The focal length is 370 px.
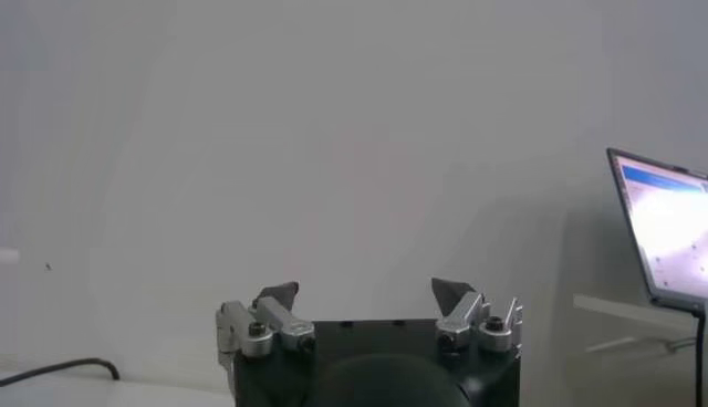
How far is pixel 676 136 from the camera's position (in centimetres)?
72.5

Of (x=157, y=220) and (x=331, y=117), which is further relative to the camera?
(x=331, y=117)

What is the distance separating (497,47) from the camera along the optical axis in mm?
646

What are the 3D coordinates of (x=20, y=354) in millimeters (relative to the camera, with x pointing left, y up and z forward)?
(423, -181, 455)

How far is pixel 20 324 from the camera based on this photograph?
457 millimetres

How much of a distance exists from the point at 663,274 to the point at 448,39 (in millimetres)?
493

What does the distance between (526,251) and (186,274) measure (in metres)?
0.54

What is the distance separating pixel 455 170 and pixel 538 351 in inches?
13.25

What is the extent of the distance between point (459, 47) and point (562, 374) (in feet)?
1.94

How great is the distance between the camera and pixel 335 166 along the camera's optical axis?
1.842 ft

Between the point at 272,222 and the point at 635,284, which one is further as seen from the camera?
the point at 635,284

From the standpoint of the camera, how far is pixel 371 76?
1.925 ft

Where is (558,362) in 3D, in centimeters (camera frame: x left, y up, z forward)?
(-34.6, -26.1, 62.1)

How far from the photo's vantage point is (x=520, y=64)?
0.66 metres

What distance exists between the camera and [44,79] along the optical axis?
488mm

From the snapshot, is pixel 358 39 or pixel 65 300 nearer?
pixel 65 300

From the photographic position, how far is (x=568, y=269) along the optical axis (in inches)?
25.24

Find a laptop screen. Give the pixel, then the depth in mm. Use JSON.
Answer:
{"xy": [663, 228], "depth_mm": 578}
